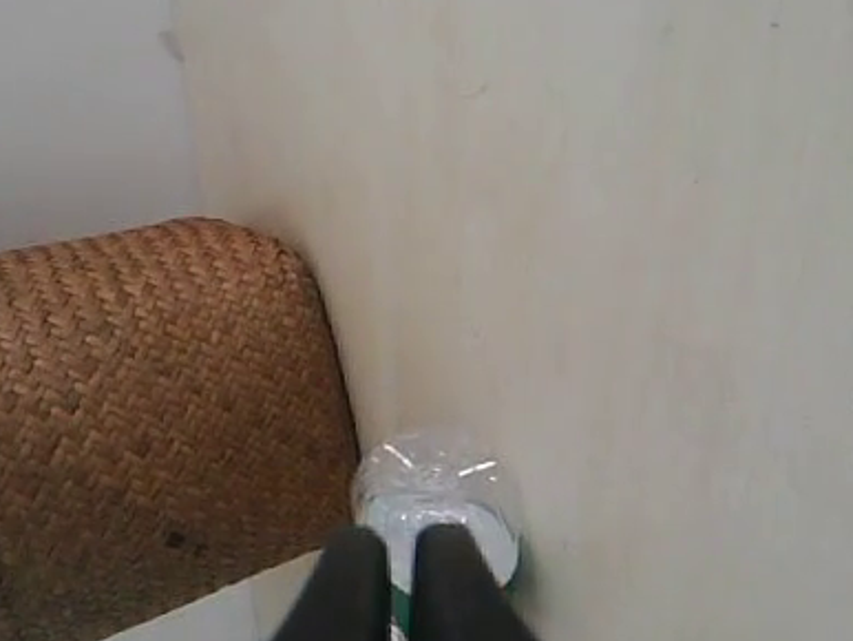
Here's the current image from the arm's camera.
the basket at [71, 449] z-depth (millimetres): 488
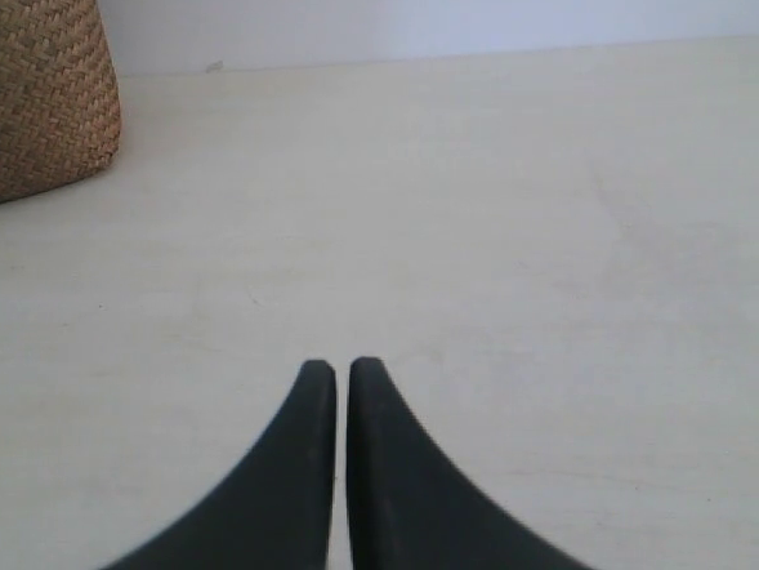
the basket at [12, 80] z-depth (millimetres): 443
